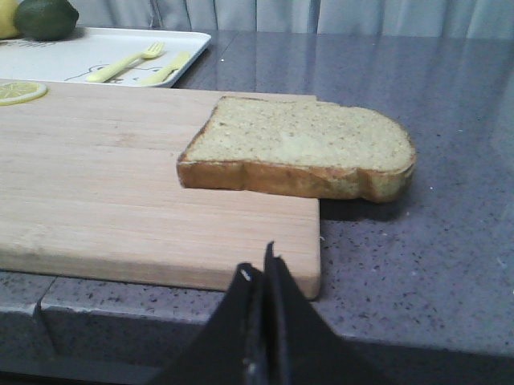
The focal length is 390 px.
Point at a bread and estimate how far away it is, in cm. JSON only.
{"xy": [309, 148], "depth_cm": 25.0}
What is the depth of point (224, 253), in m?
0.19
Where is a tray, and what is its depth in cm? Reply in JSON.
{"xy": [63, 60], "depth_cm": 51.5}
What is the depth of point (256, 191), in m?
0.24
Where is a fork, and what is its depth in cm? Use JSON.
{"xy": [99, 76], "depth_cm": 44.1}
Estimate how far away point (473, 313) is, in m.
0.18
